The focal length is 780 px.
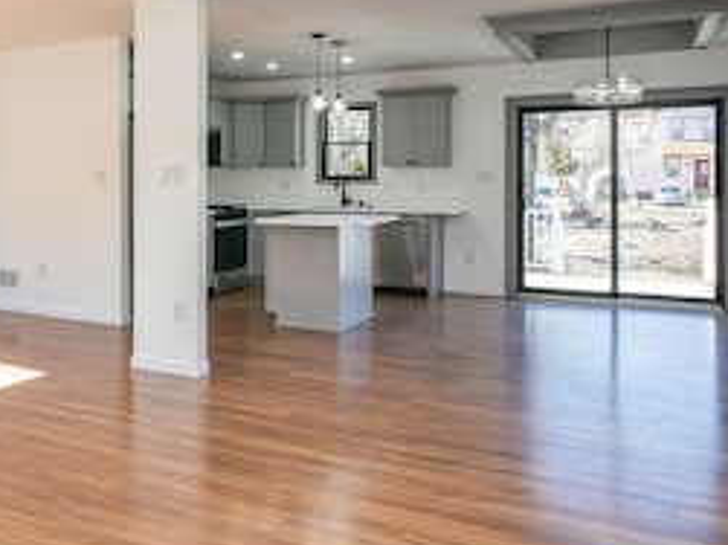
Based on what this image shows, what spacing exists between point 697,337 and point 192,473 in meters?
5.07

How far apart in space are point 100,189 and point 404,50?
3325mm

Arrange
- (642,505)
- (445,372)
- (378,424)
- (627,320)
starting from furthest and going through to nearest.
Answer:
(627,320) → (445,372) → (378,424) → (642,505)

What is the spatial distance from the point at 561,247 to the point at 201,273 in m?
5.09

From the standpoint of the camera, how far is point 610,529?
11.1ft

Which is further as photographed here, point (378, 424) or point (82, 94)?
point (82, 94)

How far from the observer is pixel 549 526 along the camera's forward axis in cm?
335

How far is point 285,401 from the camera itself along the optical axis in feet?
15.5

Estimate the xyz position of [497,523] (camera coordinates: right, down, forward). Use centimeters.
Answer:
(44, 93, 331)

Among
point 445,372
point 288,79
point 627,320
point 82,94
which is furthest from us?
point 288,79

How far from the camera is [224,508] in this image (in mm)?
3181

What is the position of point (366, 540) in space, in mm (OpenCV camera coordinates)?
(-31, 951, 3035)

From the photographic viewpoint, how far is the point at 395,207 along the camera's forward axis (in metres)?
9.52

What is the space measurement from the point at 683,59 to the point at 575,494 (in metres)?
6.12

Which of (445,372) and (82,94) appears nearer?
(445,372)

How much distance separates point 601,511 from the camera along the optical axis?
3.54 m

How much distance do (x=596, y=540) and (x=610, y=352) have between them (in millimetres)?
3478

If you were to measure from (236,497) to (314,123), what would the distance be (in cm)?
696

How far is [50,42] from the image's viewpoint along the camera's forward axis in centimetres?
661

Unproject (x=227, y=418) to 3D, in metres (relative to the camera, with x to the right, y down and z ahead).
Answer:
(-0.77, 0.79, 4.32)

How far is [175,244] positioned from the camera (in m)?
5.13

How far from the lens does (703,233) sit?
8858mm

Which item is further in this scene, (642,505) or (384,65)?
(384,65)
